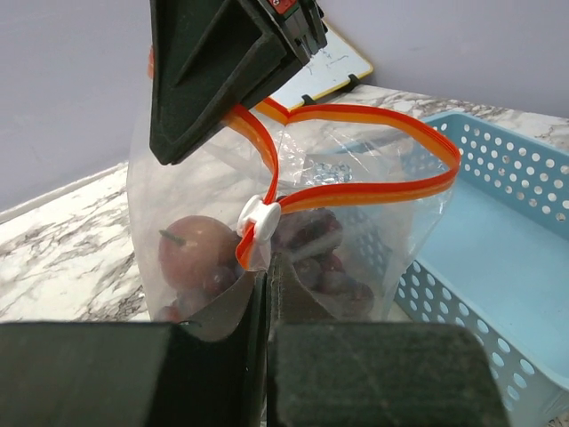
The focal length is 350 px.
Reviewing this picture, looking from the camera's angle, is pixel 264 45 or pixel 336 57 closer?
pixel 264 45

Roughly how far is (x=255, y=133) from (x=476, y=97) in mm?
666

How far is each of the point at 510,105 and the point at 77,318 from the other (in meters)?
0.746

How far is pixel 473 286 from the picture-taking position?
1.031 ft

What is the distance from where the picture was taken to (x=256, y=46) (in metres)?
0.131

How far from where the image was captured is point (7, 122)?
0.504 meters

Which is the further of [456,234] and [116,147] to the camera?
[116,147]

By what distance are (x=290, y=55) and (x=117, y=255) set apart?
351 millimetres

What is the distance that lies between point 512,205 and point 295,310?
39.4 centimetres

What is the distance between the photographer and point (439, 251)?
0.355 m

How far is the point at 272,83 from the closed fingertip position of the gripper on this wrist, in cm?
8.3

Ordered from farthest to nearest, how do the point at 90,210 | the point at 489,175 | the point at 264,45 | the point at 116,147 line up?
the point at 116,147
the point at 90,210
the point at 489,175
the point at 264,45

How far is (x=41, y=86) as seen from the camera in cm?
51.6

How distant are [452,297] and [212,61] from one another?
0.197 meters

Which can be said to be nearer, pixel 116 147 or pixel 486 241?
pixel 486 241

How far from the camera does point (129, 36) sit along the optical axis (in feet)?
1.877

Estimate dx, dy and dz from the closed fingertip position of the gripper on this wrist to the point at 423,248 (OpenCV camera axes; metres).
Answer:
(0.148, 0.013, 0.210)

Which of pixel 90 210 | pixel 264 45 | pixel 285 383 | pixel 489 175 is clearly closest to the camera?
pixel 285 383

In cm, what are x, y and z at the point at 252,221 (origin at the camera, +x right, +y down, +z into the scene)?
(-1.2, 0.1, 12.4)

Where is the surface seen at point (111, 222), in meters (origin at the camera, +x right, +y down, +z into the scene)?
(-0.240, 0.006, 0.472)

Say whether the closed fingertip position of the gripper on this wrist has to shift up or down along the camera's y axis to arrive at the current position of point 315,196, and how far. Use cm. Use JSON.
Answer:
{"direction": "up", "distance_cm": 2.7}

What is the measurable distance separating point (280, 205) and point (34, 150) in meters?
0.579

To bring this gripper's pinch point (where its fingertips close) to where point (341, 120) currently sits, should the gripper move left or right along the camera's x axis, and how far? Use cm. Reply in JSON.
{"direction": "right", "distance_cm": 4.2}

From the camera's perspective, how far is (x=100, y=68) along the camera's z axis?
1.844 feet

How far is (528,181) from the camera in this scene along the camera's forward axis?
364 mm

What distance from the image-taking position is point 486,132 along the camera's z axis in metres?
0.392

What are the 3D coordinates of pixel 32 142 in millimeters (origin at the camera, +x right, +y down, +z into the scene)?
(-396, -117, 534)
